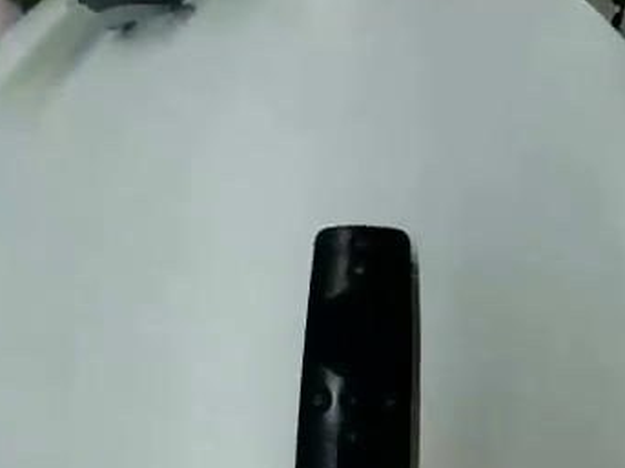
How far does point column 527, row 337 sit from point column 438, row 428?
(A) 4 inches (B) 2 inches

(B) 2 inches

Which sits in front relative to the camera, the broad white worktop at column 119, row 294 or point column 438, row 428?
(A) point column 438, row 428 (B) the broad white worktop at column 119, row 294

(A) point column 438, row 428

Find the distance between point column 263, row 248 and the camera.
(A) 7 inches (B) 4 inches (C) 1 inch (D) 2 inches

(A) 7 inches

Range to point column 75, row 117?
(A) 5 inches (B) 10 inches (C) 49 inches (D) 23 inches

(B) 10 inches

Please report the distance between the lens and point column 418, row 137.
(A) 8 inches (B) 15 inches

(A) 8 inches

